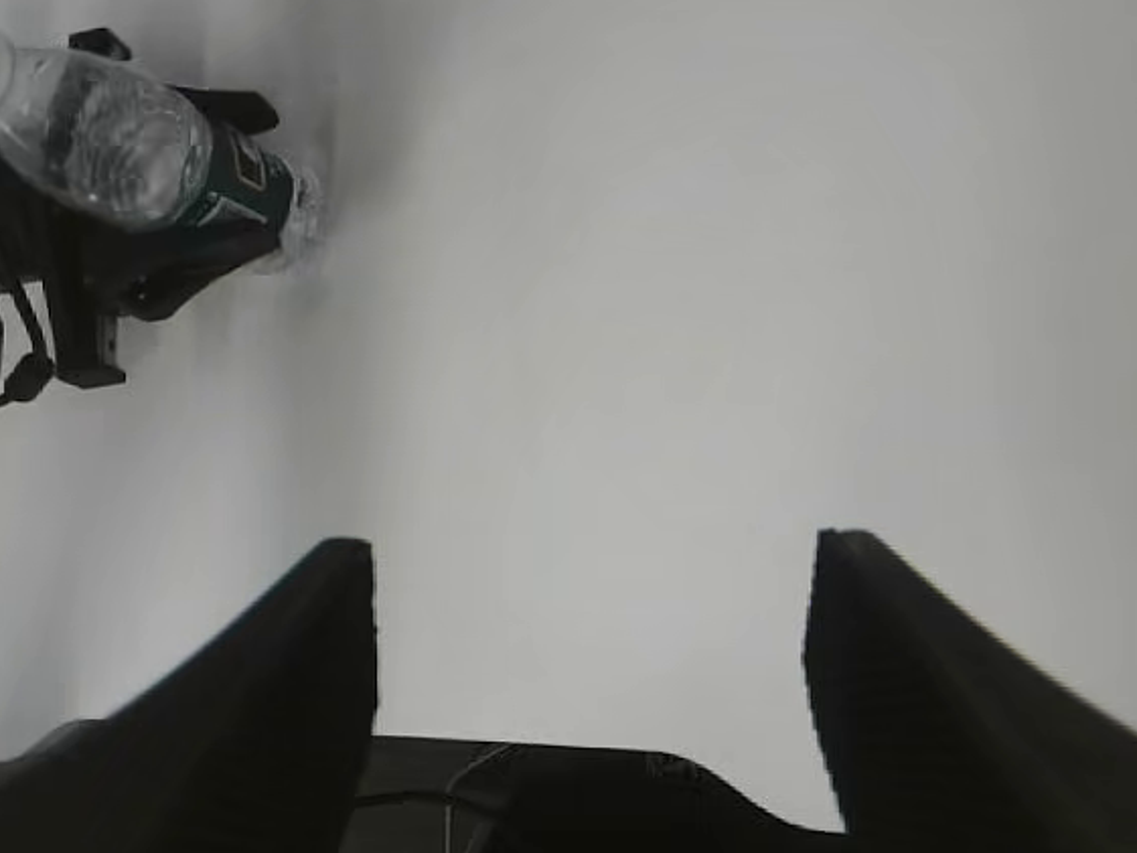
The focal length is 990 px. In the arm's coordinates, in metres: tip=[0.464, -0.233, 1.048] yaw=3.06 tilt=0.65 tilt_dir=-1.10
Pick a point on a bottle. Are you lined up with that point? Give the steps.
Bottle: pixel (142, 154)
Spot straight below the gripper: (844, 541)
Gap right in the image ≈ -0.232 m
Gap up in the image ≈ 0.141 m
Image right, in the arm's axes = (cos(yaw), sin(yaw)) = (cos(3.06), sin(3.06)) = (-0.997, 0.082)
Image up, in the arm's axes = (-sin(yaw), cos(yaw)) = (-0.082, -0.997)
Move = gap right · image right + gap up · image up = -0.232 · (-0.997, 0.082) + 0.141 · (-0.082, -0.997) = (0.220, -0.160) m
Target = tip + move = (0.464, -0.233) + (0.220, -0.160) = (0.684, -0.393) m
Distance to move = √(0.220² + (-0.160)²) = 0.272 m
Lined up (within 0.02 m)? 0.272 ≥ 0.02, so no
